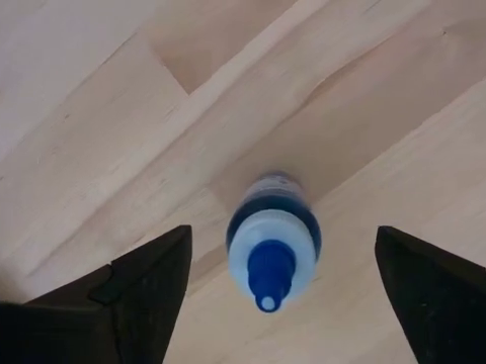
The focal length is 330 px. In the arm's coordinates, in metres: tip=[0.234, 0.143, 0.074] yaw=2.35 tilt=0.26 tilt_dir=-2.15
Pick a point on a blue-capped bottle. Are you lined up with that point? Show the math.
Blue-capped bottle: at (272, 240)
Where the gripper would land: (277, 242)
Gap right in the picture ≈ -0.001 m
Gap up in the picture ≈ 0.004 m
Picture right, in the arm's axes = (cos(yaw), sin(yaw)) = (cos(2.35), sin(2.35)) = (-0.703, 0.711)
Picture up, in the arm's axes = (-sin(yaw), cos(yaw)) = (-0.711, -0.703)
Move = gap right × picture right + gap up × picture up = -0.001 × (-0.703, 0.711) + 0.004 × (-0.711, -0.703) = (-0.002, -0.004) m
Goal = tip + move = (0.234, 0.143) + (-0.002, -0.004) = (0.232, 0.139) m
Length of the move = √((-0.002)² + (-0.004)²) = 0.004 m
Lined up (within 0.02 m)? 0.004 < 0.02, so yes
